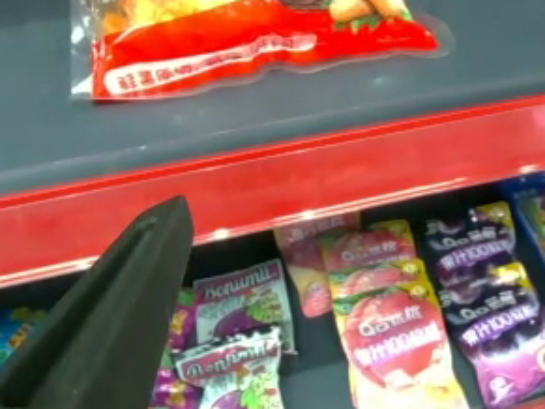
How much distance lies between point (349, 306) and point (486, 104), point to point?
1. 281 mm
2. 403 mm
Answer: 2.
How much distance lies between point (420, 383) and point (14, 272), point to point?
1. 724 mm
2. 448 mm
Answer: 2.
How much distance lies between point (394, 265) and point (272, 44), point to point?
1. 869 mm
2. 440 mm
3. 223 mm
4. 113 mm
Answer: 2.
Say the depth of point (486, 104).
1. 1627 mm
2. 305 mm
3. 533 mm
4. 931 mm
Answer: 2.
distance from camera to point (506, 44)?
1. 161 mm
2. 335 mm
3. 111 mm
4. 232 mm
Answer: 2.
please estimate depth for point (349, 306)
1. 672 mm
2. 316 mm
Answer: 1.
